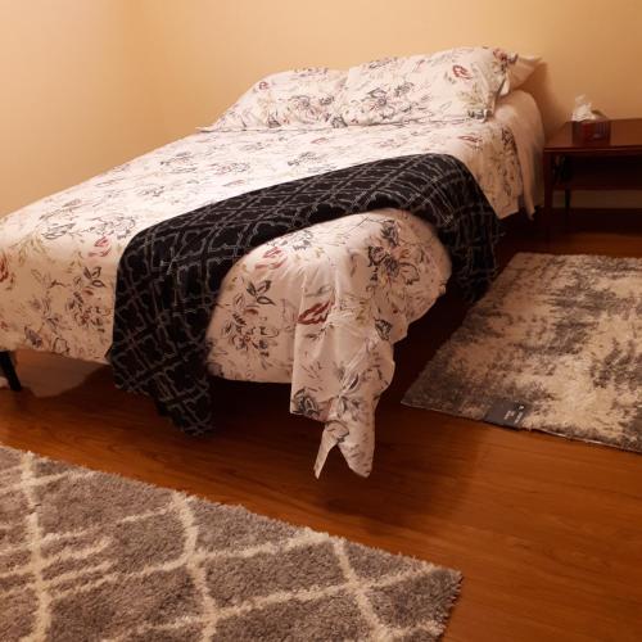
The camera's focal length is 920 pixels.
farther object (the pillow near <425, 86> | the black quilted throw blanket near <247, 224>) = pillow
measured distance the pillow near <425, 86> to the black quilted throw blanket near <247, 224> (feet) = 4.8
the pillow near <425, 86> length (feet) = 2.2
